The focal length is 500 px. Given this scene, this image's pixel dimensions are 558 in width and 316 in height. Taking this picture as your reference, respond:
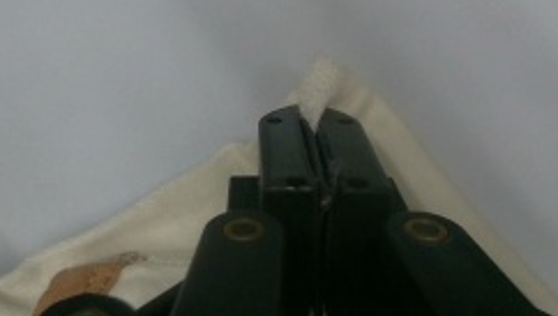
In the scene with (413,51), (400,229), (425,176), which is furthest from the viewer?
(413,51)

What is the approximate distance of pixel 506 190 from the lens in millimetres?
115

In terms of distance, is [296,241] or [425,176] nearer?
[296,241]

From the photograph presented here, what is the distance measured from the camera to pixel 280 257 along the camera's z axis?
0.226ft

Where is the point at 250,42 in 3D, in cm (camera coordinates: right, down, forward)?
(-0.7, -2.8, 12.0)

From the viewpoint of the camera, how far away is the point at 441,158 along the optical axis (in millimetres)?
113

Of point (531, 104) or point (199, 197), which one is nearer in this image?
point (199, 197)

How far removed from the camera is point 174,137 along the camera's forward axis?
112 millimetres

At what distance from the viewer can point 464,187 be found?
11.1 centimetres

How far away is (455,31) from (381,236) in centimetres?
7.2

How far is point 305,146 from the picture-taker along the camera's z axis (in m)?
0.09

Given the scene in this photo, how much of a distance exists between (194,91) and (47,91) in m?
0.03

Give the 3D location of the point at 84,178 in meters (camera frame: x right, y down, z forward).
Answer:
(-0.043, 0.005, 0.108)

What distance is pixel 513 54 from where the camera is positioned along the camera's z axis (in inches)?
4.91

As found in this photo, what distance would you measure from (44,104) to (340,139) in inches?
2.70

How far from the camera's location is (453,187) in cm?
10.8

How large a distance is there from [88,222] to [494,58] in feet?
0.33

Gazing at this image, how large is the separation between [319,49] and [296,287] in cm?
6.2

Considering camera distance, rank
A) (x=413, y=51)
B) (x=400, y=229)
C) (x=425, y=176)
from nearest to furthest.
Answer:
(x=400, y=229), (x=425, y=176), (x=413, y=51)

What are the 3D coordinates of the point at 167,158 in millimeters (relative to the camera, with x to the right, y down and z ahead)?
(-25, 0, 111)

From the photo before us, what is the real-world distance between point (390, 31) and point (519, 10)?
3.5cm

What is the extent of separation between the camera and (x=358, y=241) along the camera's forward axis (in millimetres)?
79

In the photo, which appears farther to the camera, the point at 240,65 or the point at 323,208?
the point at 240,65
